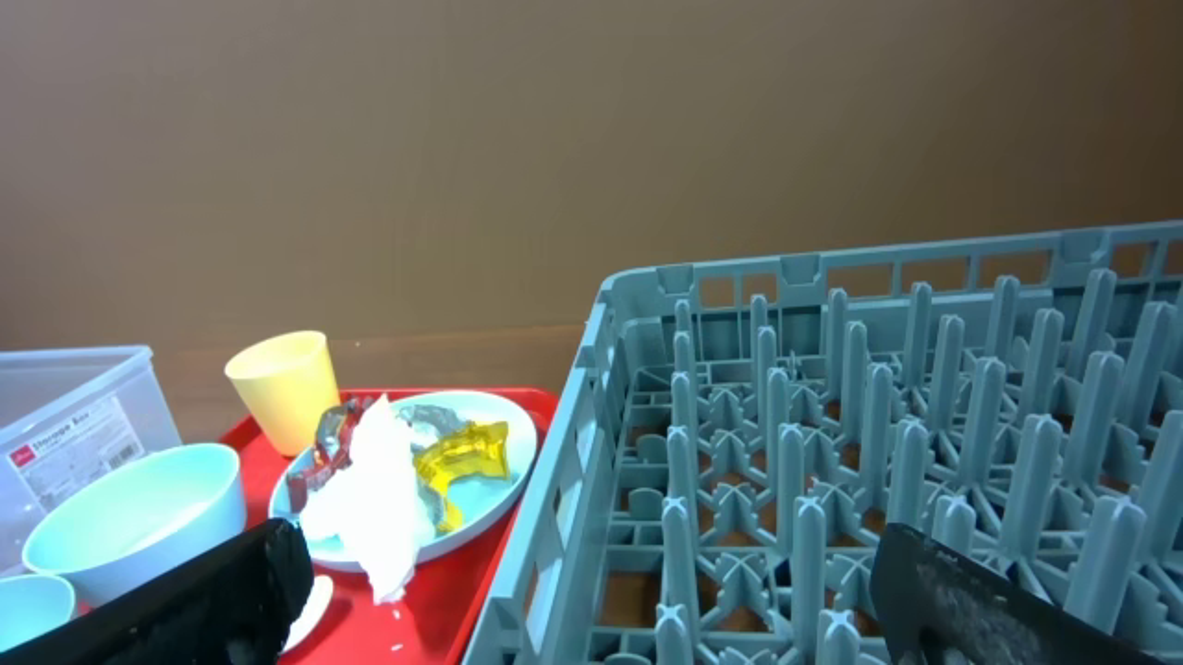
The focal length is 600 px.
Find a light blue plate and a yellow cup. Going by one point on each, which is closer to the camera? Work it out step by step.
Light blue plate: at (483, 497), depth ≈ 38.3 cm
Yellow cup: at (281, 377), depth ≈ 44.1 cm
Compare the depths: 38.3 < 44.1
Closer: light blue plate
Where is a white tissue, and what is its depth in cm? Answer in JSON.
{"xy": [366, 508], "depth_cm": 34.1}
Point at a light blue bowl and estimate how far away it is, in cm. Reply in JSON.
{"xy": [34, 593], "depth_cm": 31.3}
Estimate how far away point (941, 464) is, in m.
0.36
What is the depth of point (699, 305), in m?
0.46
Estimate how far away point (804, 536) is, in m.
0.24
